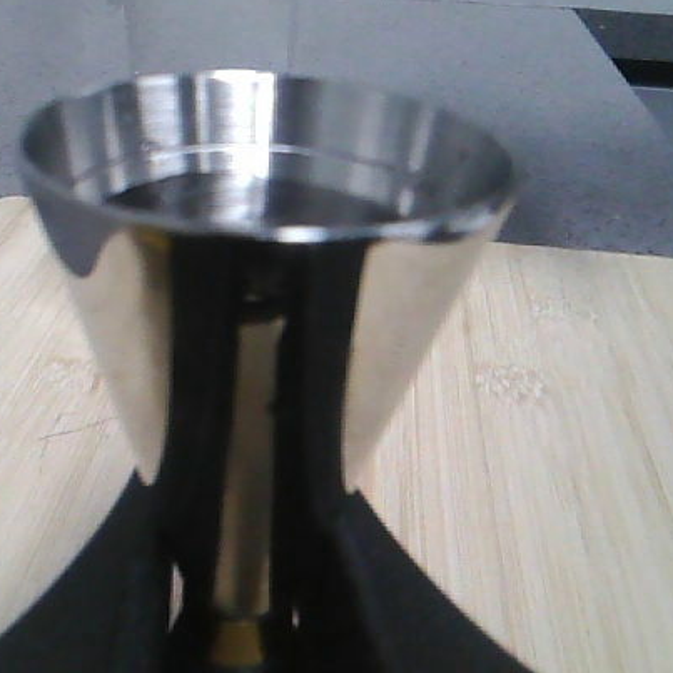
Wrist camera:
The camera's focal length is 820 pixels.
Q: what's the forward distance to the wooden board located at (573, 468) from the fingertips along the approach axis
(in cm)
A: 8 centimeters.
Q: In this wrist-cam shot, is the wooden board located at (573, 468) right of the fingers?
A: yes
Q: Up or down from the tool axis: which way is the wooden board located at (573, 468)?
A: Down.
